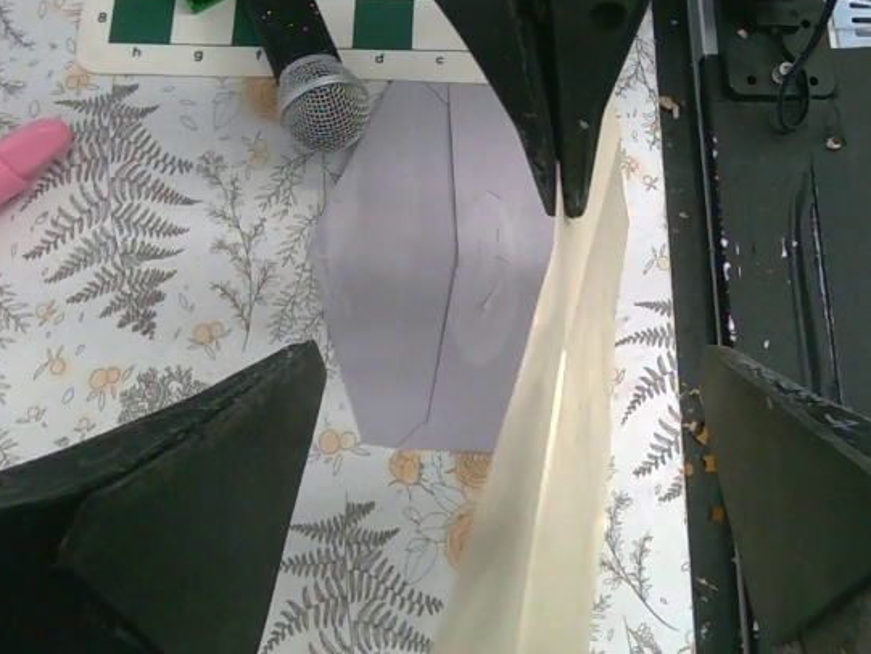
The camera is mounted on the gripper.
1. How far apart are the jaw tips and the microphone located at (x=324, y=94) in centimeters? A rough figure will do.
27
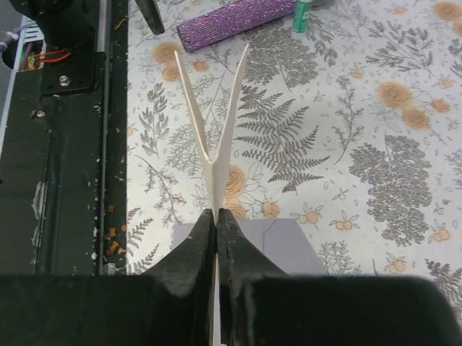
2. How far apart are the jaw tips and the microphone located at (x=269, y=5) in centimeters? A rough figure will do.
40
